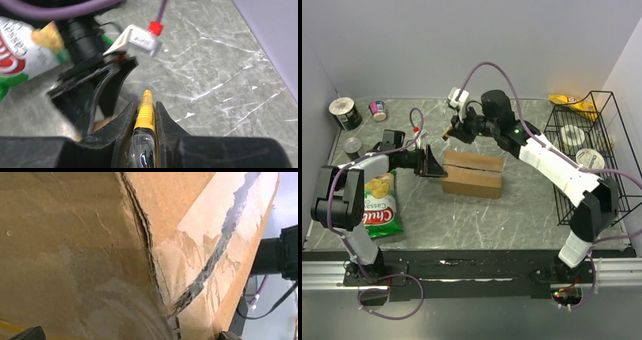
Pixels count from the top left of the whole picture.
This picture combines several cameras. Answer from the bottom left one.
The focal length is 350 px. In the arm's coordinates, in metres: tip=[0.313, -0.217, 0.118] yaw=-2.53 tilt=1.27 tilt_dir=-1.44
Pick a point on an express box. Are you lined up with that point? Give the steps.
Express box: at (82, 233)
Where the gripper would land, going straight down: (129, 338)
Error right in the image ≈ -0.046 m
Error up in the image ≈ 0.031 m
Image right, in the arm's axes = (cos(yaw), sin(yaw)) = (cos(-2.53), sin(-2.53)) = (-0.819, -0.574)
Image up, in the arm's axes = (-sin(yaw), cos(yaw)) = (0.574, -0.819)
Move = error right · image right + error up · image up = -0.046 · (-0.819, -0.574) + 0.031 · (0.574, -0.819) = (0.055, 0.001) m
New position = tip + move = (0.313, -0.217) + (0.055, 0.001) = (0.368, -0.216) m
Distance to move = √(0.055² + 0.001²) = 0.055 m
Lined up (within 0.02 m)? 0.055 ≥ 0.02, so no
